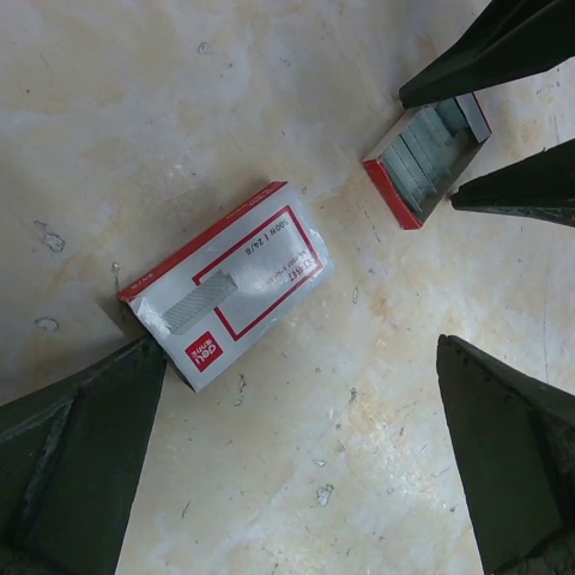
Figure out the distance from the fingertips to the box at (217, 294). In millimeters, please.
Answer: 32 millimeters away.
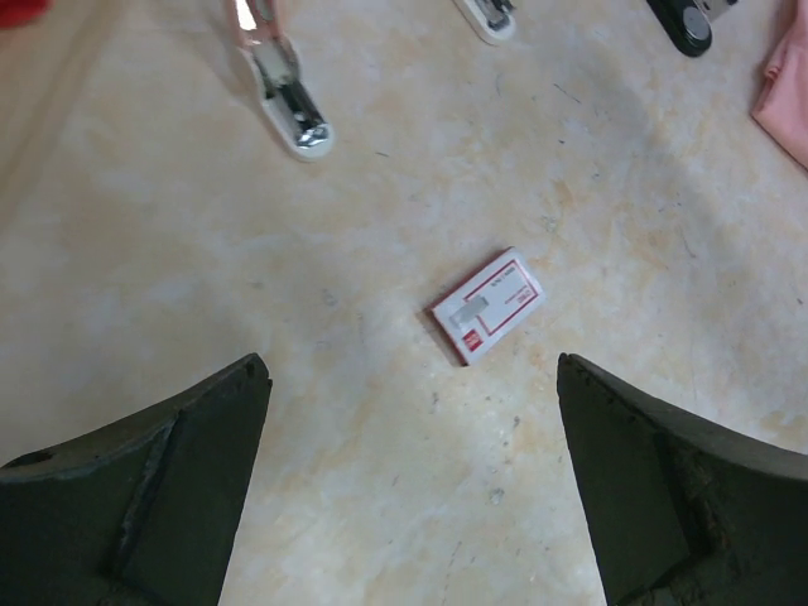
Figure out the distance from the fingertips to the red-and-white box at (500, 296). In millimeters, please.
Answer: 147 millimeters away.
